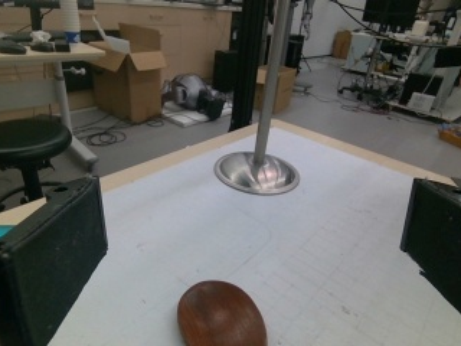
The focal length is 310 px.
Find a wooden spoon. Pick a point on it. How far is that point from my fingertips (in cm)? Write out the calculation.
Where the fingertips would meet: at (250, 190), depth ≈ 11.2 cm
Wooden spoon: at (222, 315), depth ≈ 26.7 cm
Ahead = object depth − fingertip depth = 26.7 − 11.2 = 15.5 cm
Right of the fingertips ≈ -0.9 cm
Down from the fingertips ≈ 11.6 cm
Distance = √(ahead² + right² + down²) = √(15.5² + (-0.9)² + 11.6²) = 19.4 cm
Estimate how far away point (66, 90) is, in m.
2.413
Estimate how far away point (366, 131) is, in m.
2.634
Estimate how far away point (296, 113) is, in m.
2.939
